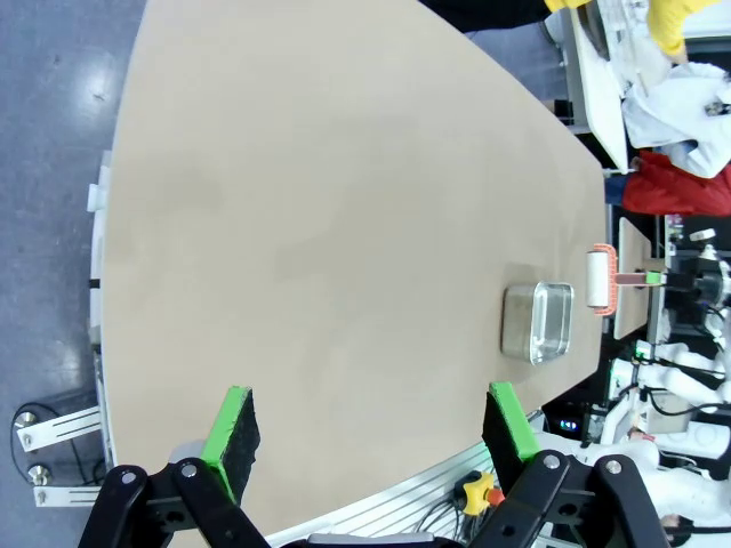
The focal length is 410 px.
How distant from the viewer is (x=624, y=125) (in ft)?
4.760

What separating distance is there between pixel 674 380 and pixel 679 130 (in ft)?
3.856

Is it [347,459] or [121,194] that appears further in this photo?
[347,459]

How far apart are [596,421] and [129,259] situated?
2.324 m

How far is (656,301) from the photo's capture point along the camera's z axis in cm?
242.5

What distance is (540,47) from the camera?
7.553ft

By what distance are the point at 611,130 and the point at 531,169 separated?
87.6 cm

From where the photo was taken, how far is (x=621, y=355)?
1880 mm

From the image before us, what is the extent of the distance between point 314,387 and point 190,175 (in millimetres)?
208

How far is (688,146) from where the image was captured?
52.90 inches

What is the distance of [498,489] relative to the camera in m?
0.795

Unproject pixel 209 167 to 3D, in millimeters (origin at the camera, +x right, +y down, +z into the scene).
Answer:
(-114, -84, 285)

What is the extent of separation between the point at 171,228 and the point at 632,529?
0.968ft

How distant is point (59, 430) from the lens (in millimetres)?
823

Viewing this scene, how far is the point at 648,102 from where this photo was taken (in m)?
1.350

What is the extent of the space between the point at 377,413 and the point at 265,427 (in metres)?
0.134

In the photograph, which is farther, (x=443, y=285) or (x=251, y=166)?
(x=443, y=285)

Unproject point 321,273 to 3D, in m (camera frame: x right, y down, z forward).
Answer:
(-0.037, -0.006, 0.361)

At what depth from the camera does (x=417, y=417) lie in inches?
18.28

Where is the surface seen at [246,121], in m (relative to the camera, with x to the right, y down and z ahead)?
(-0.093, -0.126, 0.303)

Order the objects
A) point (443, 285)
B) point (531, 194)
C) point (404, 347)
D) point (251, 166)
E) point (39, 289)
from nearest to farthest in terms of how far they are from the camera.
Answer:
point (251, 166)
point (404, 347)
point (443, 285)
point (531, 194)
point (39, 289)

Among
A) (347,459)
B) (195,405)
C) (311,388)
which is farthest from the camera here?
(347,459)

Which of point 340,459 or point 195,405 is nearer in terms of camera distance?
point 195,405
